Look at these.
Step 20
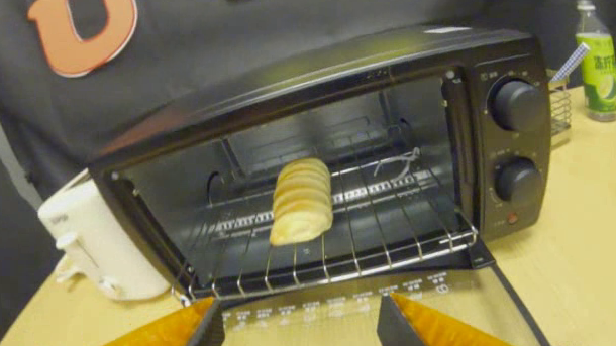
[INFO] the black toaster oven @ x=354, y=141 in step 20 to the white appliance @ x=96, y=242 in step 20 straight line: 31 cm
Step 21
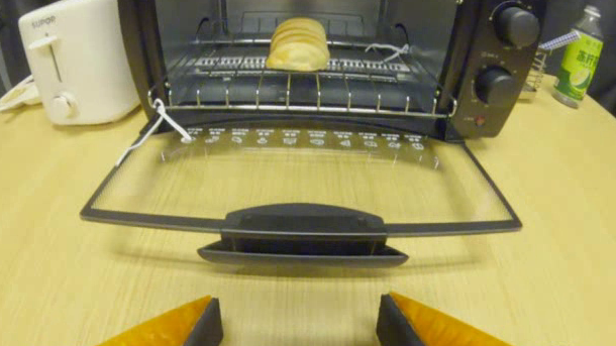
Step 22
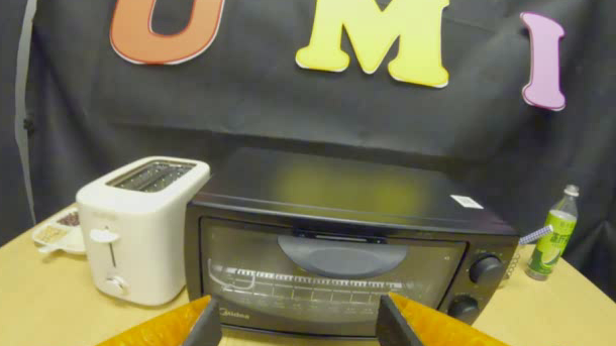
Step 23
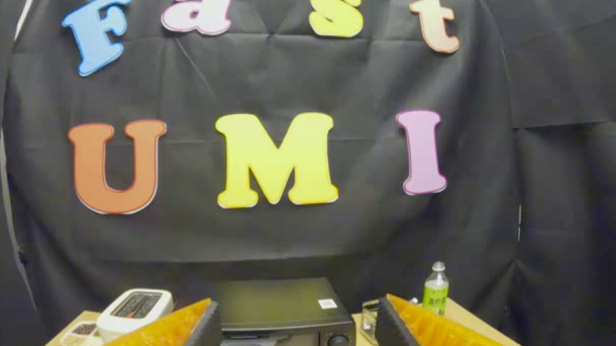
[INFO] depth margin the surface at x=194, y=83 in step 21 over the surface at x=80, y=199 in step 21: 6 cm
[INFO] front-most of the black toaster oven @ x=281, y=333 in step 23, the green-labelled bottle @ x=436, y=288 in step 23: the black toaster oven
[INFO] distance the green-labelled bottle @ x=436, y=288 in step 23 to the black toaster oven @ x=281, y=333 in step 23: 39 cm
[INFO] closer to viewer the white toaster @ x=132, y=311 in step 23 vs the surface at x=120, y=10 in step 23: the white toaster @ x=132, y=311 in step 23
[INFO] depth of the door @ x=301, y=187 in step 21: 25 cm
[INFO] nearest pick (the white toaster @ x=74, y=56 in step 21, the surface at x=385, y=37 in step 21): the white toaster @ x=74, y=56 in step 21
